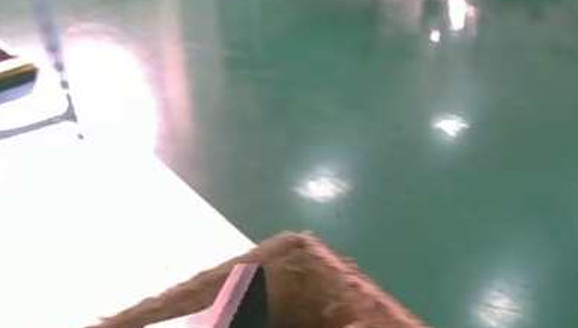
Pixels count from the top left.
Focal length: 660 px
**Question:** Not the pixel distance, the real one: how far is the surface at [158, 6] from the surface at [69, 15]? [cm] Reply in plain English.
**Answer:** The distance of the surface at [158, 6] from the surface at [69, 15] is about 40.6 centimetres.

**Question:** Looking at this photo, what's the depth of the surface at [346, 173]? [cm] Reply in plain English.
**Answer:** The surface at [346, 173] is at a depth of 229.2 centimetres.

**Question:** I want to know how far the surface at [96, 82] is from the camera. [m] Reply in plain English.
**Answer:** Measured from the camera, the surface at [96, 82] is 2.904 metres away.

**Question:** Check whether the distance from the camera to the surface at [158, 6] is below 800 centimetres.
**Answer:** Yes

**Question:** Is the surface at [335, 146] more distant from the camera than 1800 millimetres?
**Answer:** Yes

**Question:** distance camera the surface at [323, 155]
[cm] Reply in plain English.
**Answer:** The camera sees the surface at [323, 155] at a depth of 239.3 centimetres.

